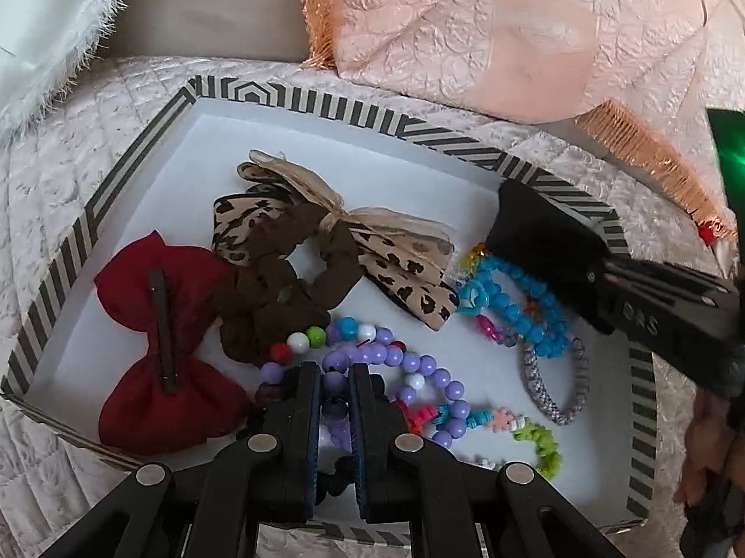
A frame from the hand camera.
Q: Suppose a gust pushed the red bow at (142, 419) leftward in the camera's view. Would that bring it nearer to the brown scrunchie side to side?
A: No
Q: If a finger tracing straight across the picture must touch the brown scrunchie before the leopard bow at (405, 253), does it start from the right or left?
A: Left
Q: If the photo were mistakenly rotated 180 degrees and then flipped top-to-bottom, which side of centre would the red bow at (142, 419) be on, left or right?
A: Right
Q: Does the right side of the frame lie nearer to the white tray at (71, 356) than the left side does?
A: No
